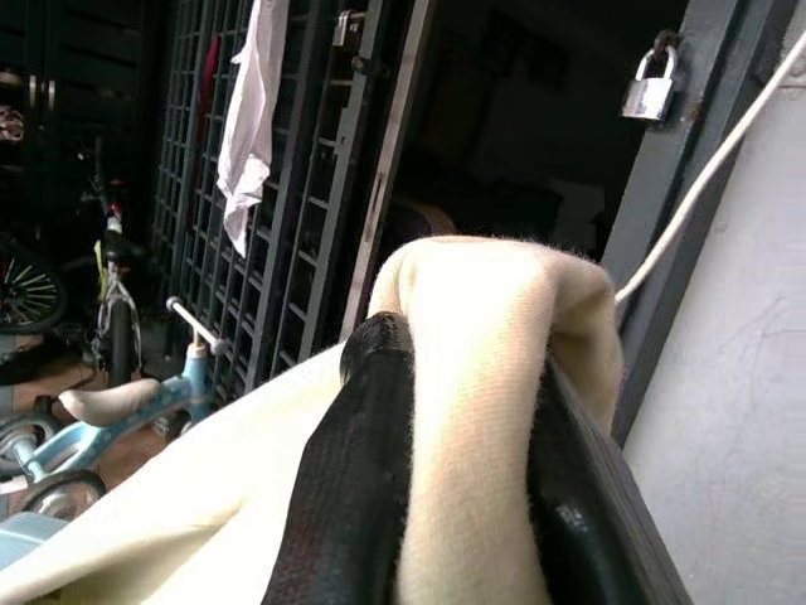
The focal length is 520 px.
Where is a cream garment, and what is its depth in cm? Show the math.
Location: (244, 158)
Edges: (225, 122), (270, 128)
Apparent size = √((270 − 225)² + (128 − 122)²) = 45 px
Actual size ≈ 9.6 cm
Depth = focal length × actual size / apparent size = 520 × 9.6 / 45 = 110.9 cm
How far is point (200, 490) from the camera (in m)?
0.108
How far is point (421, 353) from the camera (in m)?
0.067
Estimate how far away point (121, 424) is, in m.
1.271
